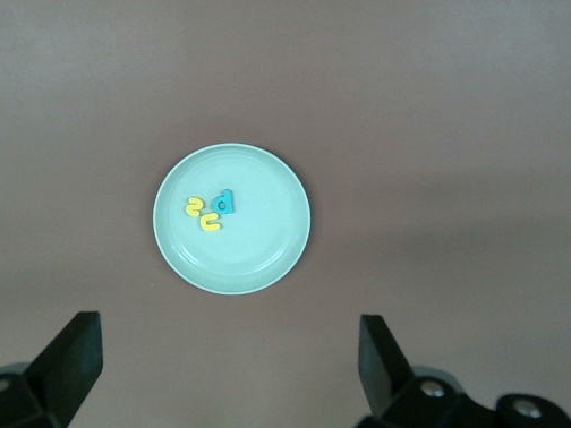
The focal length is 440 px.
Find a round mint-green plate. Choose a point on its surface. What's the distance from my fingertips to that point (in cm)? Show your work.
Where the fingertips would meet: at (234, 324), depth ≈ 16.4 cm
Round mint-green plate: at (239, 258), depth ≈ 58.5 cm
Ahead = object depth − fingertip depth = 58.5 − 16.4 = 42.1 cm
Right of the fingertips ≈ -2.1 cm
Down from the fingertips ≈ 6.5 cm
Distance = √(ahead² + right² + down²) = √(42.1² + (-2.1)² + 6.5²) = 42.7 cm
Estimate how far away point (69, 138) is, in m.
0.561
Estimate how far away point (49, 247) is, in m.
0.586
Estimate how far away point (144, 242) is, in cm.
58.6
